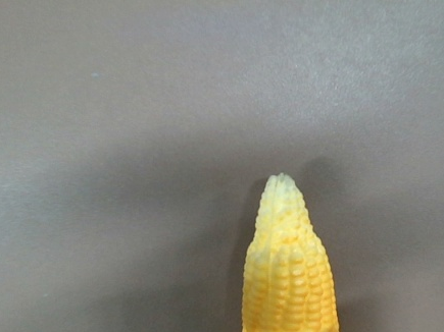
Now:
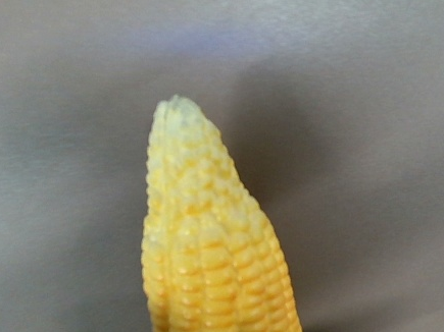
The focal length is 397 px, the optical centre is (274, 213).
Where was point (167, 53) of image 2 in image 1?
[247, 154]
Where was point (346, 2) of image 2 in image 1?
[363, 138]
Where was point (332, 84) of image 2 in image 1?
[349, 186]
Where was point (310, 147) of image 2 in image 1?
[330, 224]
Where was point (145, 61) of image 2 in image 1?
[232, 157]
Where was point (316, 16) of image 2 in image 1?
[344, 144]
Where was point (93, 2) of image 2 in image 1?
[208, 119]
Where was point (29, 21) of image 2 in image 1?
[166, 125]
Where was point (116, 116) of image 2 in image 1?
[207, 188]
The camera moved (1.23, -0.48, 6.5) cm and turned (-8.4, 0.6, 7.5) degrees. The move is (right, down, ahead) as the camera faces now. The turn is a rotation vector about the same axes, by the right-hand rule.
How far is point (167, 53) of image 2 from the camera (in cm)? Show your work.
Same point in image 1: (247, 154)
Lens distortion: small
Corrected for the turn = (247, 154) rotated by (8.4, -0.6, -7.5) degrees = (230, 97)
Parallax in x = 230 - 167 = 63 px
Pixels from centre = 230 - 274 = -44 px
Depth = (focal length · move right - pixels from centre · move ahead) / parallax = (397 · 1.23 - (-44) · 6.5) / 63 = (488.31 - (-286)) / 63 = 774.31 / 63 = 12.3 cm
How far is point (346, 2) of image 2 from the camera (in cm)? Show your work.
Same point in image 1: (363, 138)
Lens distortion: small
Corrected for the turn = (363, 138) rotated by (8.4, -0.6, -7.5) degrees = (347, 65)
Parallax in y = 65 - 2 = 63 px
Pixels from centre = 65 - 213 = -148 px
Depth = (focal length · move down - pixels from centre · move ahead) / parallax = (397 · (-0.48) - (-148) · 6.5) / 63 = (-190.56 - (-962)) / 63 = 771.44 / 63 = 12.2 cm
